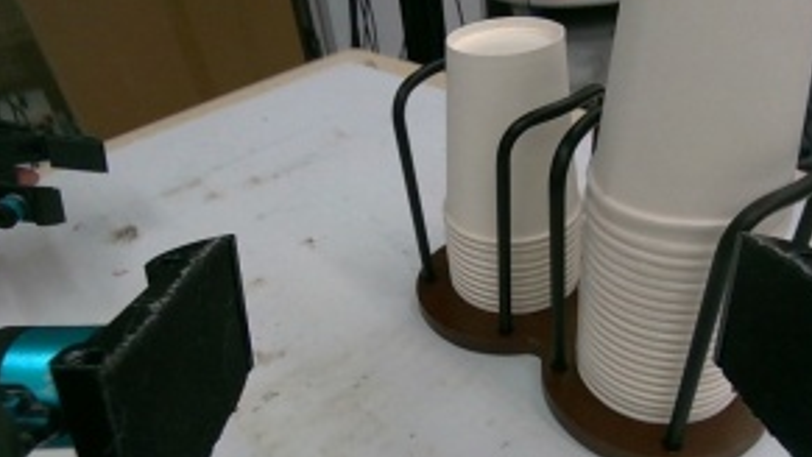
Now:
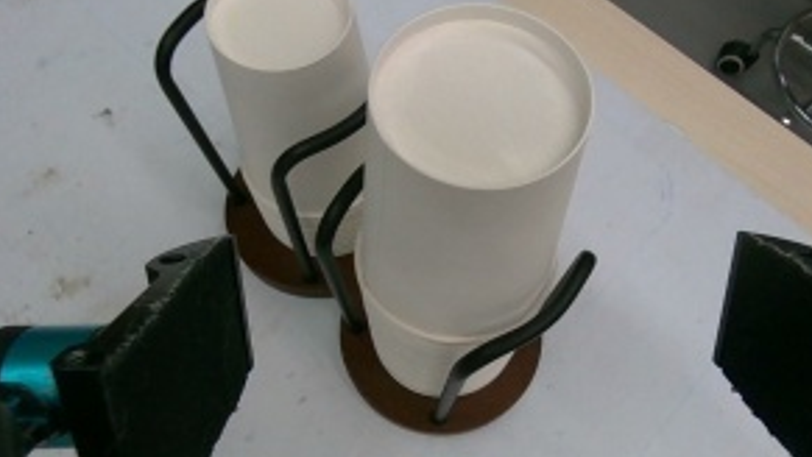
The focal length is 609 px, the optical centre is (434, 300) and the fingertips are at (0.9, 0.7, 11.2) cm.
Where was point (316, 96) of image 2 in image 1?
[538, 82]
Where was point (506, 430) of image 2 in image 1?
out of view
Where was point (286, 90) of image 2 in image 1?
[513, 73]
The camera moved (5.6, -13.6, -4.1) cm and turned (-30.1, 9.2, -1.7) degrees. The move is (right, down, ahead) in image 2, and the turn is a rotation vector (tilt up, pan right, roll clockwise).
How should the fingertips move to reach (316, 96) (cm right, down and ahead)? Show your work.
Match in image 1: (538, 82)
Lens distortion: small
Without the rotation = (538, 82) rotated by (30.1, -9.2, 1.7) degrees = (476, -405)
Disparity in y = -405 - 96 = -501 px
Pixels from centre = -405 - 300 = -705 px
Depth = (focal length × move down - pixels from centre × move ahead) / disparity = (609 × (-13.6) - (-705) × (-4.1)) / (-501) = (-8282.4 - 2890.5) / (-501) = -11172.9 / (-501) = 22.3 cm
Right of the camera = (x - centre x) × depth / focal length = (316 - 434) × 22.3 / 609 = -4.3 cm
Down from the camera = (y - centre y) × depth / focal length = (96 - 300) × 22.3 / 609 = -7.5 cm
Offset = (right, down, depth) - fingertips = (-4.3, -7.5, 22.3) - (0.9, 0.7, 11.2) = (-5.2, -8.2, 11.1) cm
Between the fingers? no
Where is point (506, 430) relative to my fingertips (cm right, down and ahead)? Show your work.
Match in image 1: out of view, so can't triangulate
Depth ≈ 31.7 cm
Right of the camera = (x - centre x) × depth / focal length = (506 - 434) × 31.7 / 609 = 3.7 cm
Down from the camera = (y - centre y) × depth / focal length = (430 - 300) × 31.7 / 609 = 6.8 cm
Offset = (right, down, depth) - fingertips = (3.7, 6.8, 31.7) - (0.9, 0.7, 11.2) = (2.8, 6.1, 20.5) cm
Between the fingers? no
